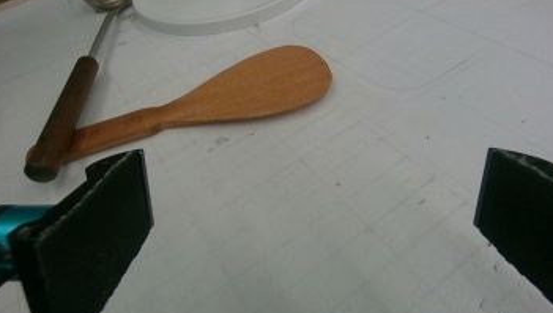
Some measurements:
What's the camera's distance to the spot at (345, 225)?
Roughly 17.7 centimetres from the viewpoint.
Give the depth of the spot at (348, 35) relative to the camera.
It's 28.8 centimetres away.
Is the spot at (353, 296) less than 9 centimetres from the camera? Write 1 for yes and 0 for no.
0
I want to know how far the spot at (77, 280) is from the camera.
Around 6.4 centimetres.
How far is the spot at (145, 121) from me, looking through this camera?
About 23.8 centimetres.
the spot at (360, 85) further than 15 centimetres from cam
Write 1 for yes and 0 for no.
1
